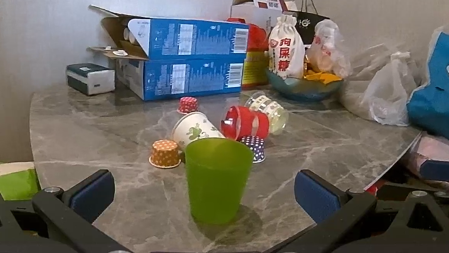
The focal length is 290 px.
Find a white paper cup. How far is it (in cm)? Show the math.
Position in the image: (194, 130)
Endpoints: (171, 136), (212, 123)
Size in the image = √((212 - 171)² + (136 - 123)²) = 43 px
Real size ≈ 6.6 cm
Depth = focal length × real size / size in the image = 290 × 6.6 / 43 = 44.5 cm
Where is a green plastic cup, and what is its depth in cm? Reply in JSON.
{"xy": [217, 180], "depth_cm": 28.8}
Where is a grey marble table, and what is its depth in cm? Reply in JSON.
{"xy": [95, 138], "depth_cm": 50.1}
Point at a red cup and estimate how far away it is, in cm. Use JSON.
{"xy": [245, 122], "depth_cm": 48.5}
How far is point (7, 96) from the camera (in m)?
0.721
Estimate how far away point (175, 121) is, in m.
0.610
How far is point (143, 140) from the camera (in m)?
0.510
